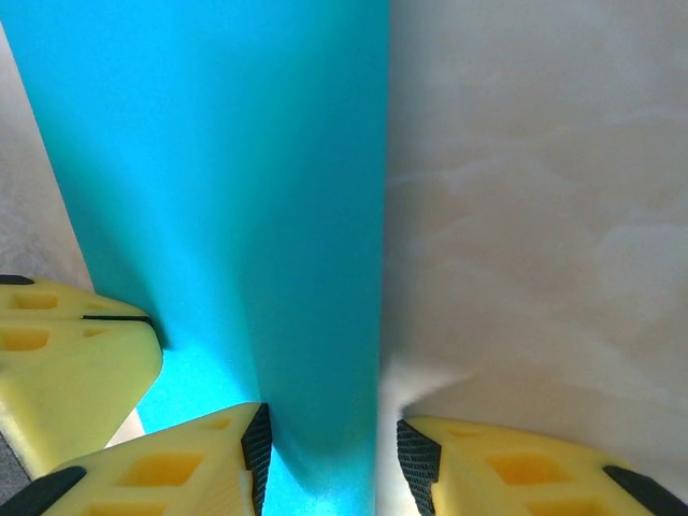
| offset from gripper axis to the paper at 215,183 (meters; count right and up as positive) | -0.024, 0.052 |
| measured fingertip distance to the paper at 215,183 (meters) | 0.058 |
